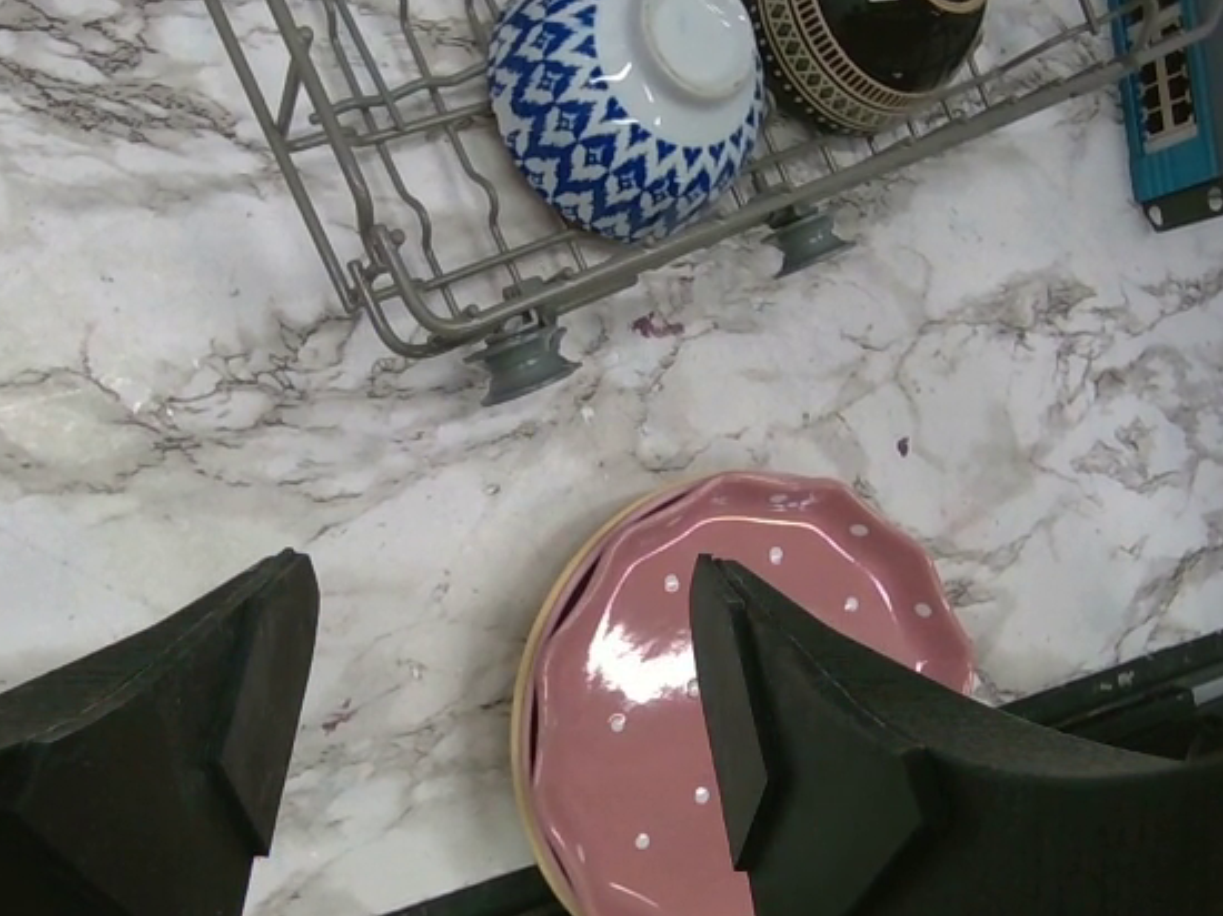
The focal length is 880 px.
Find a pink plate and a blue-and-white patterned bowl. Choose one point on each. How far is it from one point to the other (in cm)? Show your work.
Pink plate: at (625, 808), depth ≈ 32.9 cm
Blue-and-white patterned bowl: at (625, 63), depth ≈ 30.3 cm
Offset in the image plane ≈ 27.0 cm
Depth offset = 32.9 - 30.3 = 2.6 cm
Distance = √(offset in the image plane² + depth offset²) = √(27.0² + 2.6²) = 27.1 cm
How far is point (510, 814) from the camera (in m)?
0.341
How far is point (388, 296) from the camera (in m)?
0.312
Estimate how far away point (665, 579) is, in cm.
33.8
